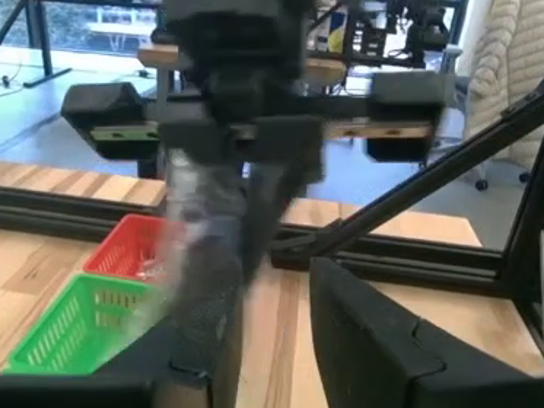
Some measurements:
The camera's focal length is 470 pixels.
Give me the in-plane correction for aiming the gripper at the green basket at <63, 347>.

left: 157 mm, down: 196 mm

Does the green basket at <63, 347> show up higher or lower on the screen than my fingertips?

lower

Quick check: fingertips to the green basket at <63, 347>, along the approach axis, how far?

227 mm

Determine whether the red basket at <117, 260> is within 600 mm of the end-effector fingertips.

yes

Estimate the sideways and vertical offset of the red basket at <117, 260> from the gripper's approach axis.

left: 138 mm, down: 174 mm

